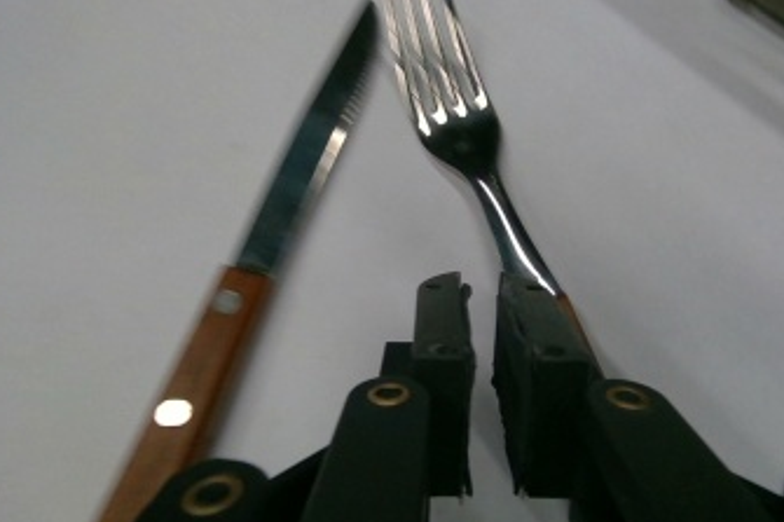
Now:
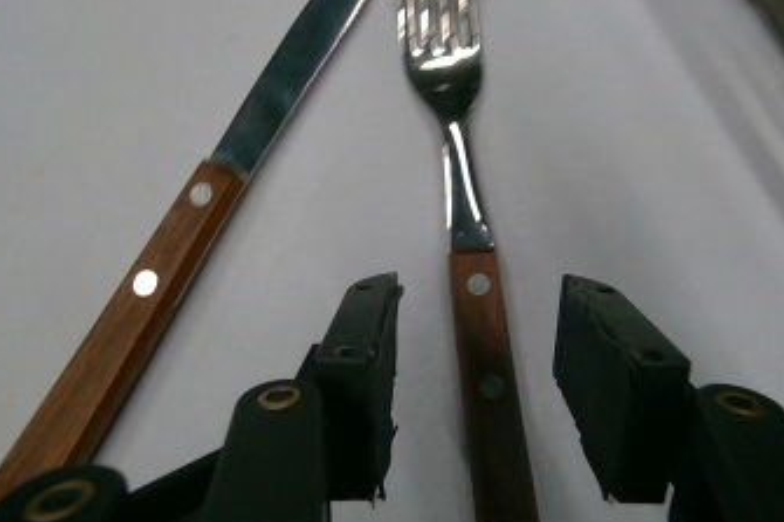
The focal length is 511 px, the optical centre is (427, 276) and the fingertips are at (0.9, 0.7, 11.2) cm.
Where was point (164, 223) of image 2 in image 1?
[191, 342]
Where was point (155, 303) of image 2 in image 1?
[192, 427]
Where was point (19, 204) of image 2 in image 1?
[29, 357]
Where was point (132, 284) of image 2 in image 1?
[156, 419]
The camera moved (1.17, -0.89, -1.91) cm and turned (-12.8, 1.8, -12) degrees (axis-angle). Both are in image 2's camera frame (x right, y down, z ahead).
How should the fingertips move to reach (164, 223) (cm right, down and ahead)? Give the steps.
Match in image 1: (191, 342)
Lens distortion: small
Without the rotation = (191, 342) rotated by (12.8, -1.8, 12) degrees = (173, 175)
Shift in y = 175 − 223 = -48 px
Pixels from centre = 175 − 276 = -101 px
Depth = (focal length × move down − pixels from centre × move ahead) ÷ shift = (511 × (-0.89) − (-101) × (-1.91)) ÷ (-48) = (-454.79 − 192.91) ÷ (-48) = -647.7 ÷ (-48) = 13.5 cm
Right of the camera = (x − centre x) × depth ÷ focal length = (164 − 427) × 13.5 ÷ 511 = -6.9 cm
Down from the camera = (y − centre y) × depth ÷ focal length = (223 − 276) × 13.5 ÷ 511 = -1.4 cm
Offset = (right, down, depth) − fingertips = (-6.9, -1.4, 13.5) − (0.9, 0.7, 11.2) = (-7.8, -2.1, 2.3) cm
Between the fingers? no
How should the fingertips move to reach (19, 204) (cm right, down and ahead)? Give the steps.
Match in image 1: (29, 357)
Lens distortion: small
Without the rotation = (29, 357) rotated by (12.8, -1.8, 12) degrees = (3, 155)
Shift in y = 155 − 204 = -49 px
Pixels from centre = 155 − 276 = -121 px
Depth = (focal length × move down − pixels from centre × move ahead) ÷ shift = (511 × (-0.89) − (-121) × (-1.91)) ÷ (-49) = (-454.79 − 231.11) ÷ (-49) = -685.9 ÷ (-49) = 14.0 cm
Right of the camera = (x − centre x) × depth ÷ focal length = (19 − 427) × 14.0 ÷ 511 = -11.2 cm
Down from the camera = (y − centre y) × depth ÷ focal length = (204 − 276) × 14.0 ÷ 511 = -2.0 cm
Offset = (right, down, depth) − fingertips = (-11.2, -2.0, 14.0) − (0.9, 0.7, 11.2) = (-12.1, -2.7, 2.8) cm
Between the fingers? no
